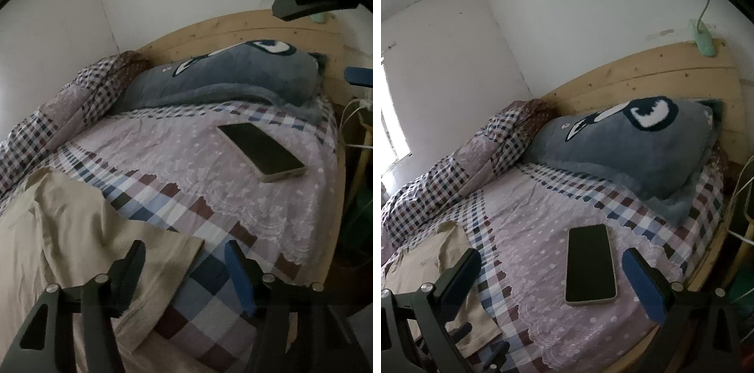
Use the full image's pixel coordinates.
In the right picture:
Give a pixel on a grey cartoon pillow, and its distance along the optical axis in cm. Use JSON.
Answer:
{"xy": [635, 143], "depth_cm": 34.2}

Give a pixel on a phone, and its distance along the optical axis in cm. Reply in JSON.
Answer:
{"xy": [590, 264], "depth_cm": 26.9}

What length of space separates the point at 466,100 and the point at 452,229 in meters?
1.14

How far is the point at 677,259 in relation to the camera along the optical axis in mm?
221

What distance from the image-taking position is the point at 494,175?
96.5 cm

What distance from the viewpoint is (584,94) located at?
847 mm

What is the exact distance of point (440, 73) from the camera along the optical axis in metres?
0.96

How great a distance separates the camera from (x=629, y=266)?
101 mm

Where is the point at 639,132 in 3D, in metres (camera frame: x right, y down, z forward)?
(0.153, -0.116, 0.341)

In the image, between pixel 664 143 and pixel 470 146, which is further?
pixel 470 146

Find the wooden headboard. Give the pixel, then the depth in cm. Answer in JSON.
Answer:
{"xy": [655, 71], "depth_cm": 46.3}

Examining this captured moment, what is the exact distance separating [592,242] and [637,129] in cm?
25.1

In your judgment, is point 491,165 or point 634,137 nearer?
point 634,137

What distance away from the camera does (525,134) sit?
1002 millimetres

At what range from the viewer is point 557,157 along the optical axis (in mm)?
728

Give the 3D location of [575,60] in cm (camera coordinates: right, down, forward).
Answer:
(5.7, -68.9, 78.6)

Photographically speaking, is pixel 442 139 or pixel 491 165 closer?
pixel 491 165

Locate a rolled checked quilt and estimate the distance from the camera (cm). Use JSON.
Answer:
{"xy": [441, 183], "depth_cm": 79.4}

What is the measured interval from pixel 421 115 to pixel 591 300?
1615 millimetres

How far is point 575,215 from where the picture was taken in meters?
0.40

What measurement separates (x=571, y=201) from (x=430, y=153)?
1.30 meters
